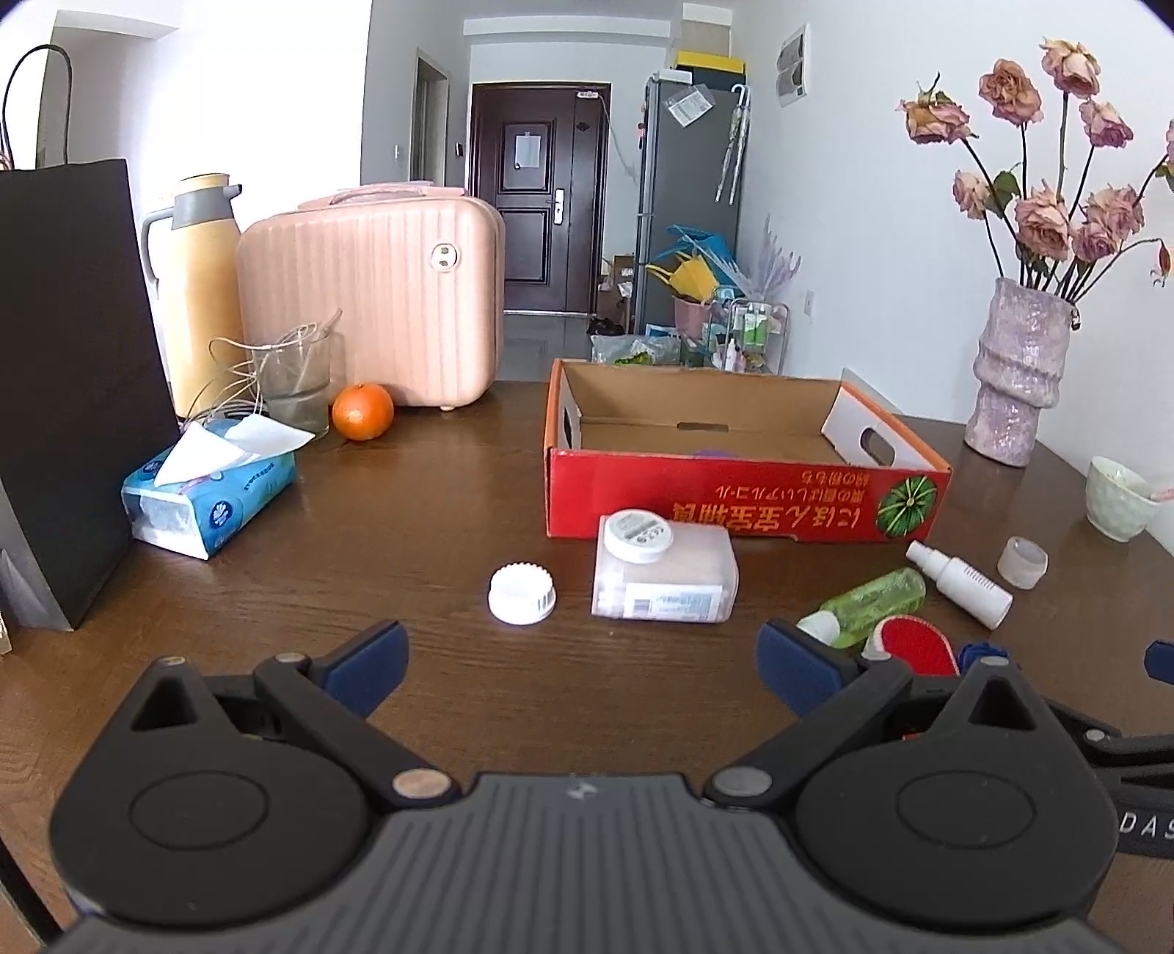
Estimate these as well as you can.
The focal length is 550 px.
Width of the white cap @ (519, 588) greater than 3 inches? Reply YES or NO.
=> NO
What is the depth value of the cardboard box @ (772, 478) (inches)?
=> approximately 14.7 inches
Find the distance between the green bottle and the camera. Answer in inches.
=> approximately 11.4 inches
